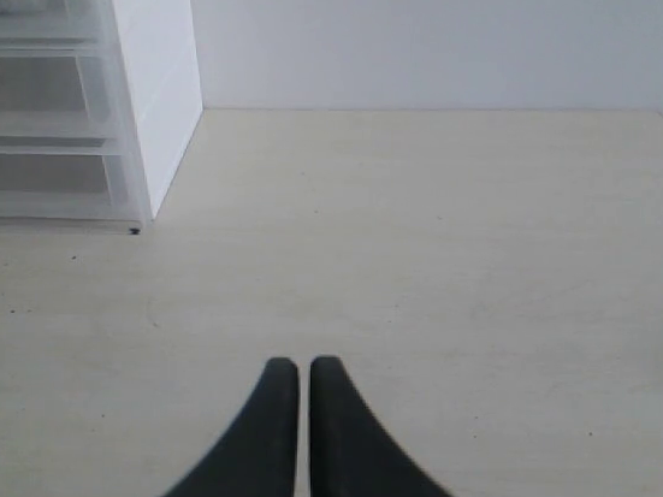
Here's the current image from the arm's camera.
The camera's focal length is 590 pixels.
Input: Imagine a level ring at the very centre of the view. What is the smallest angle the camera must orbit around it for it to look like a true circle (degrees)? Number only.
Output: 54
